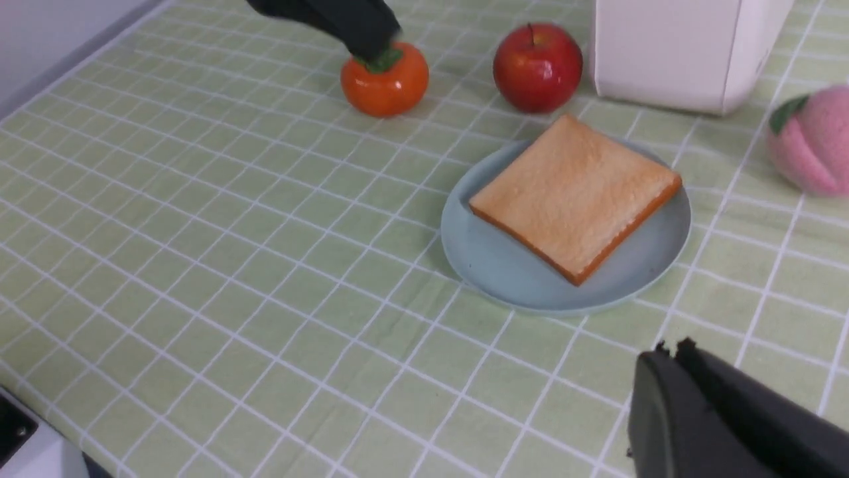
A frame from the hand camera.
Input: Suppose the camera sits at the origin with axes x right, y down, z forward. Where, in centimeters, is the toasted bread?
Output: (10.3, -4.0, 45.6)
